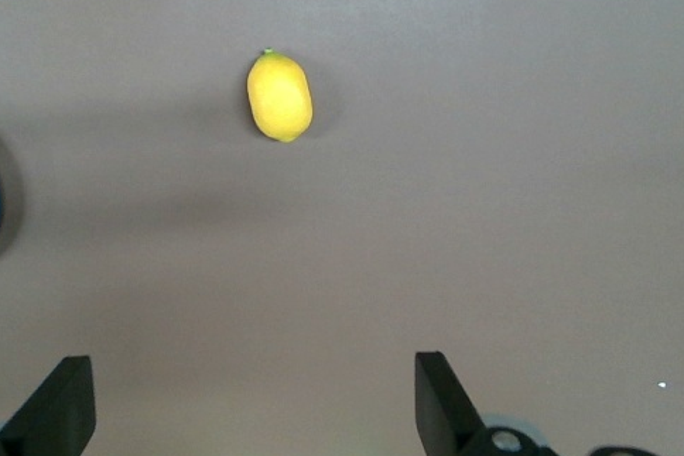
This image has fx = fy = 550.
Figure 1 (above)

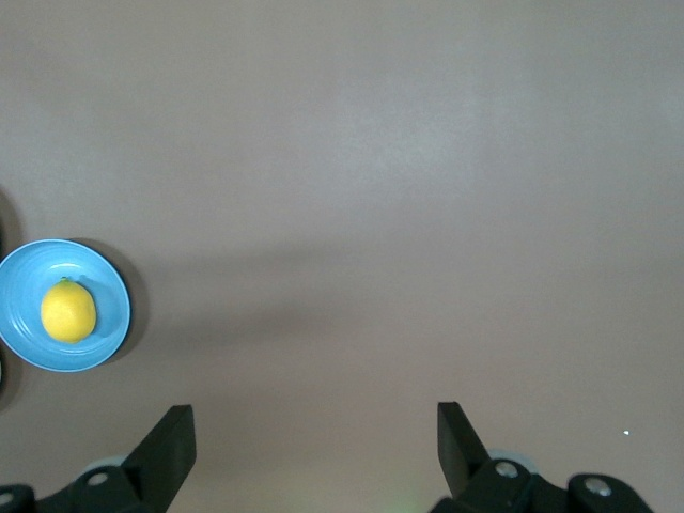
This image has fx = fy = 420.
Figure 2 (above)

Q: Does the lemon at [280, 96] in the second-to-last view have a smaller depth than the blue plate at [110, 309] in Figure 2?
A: yes
